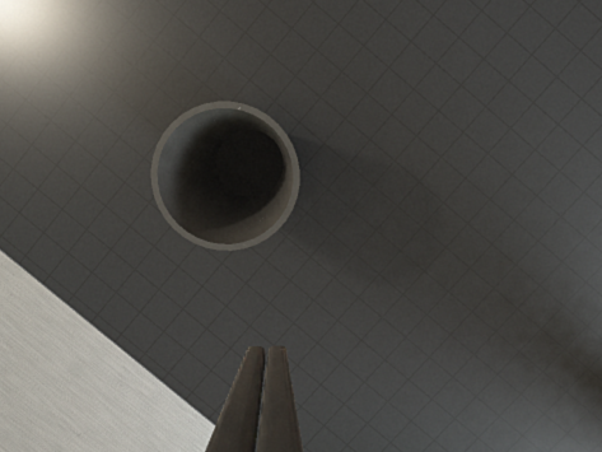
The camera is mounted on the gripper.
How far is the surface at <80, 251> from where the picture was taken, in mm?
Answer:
349 mm.
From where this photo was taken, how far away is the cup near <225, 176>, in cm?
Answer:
33.3 cm.
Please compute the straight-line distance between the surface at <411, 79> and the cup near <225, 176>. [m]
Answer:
0.130 m.
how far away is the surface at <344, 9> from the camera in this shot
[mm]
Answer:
315 mm.
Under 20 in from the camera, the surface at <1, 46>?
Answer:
Yes.
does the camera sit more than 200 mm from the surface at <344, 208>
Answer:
Yes.
